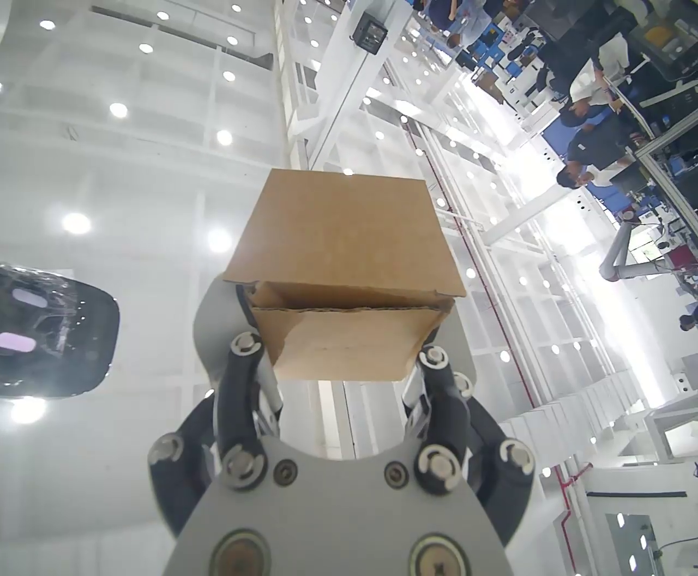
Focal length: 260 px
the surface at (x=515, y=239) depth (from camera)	9.60 metres
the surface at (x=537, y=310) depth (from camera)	8.89 metres
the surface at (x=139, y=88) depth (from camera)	7.16 metres
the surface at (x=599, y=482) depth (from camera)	6.70 metres
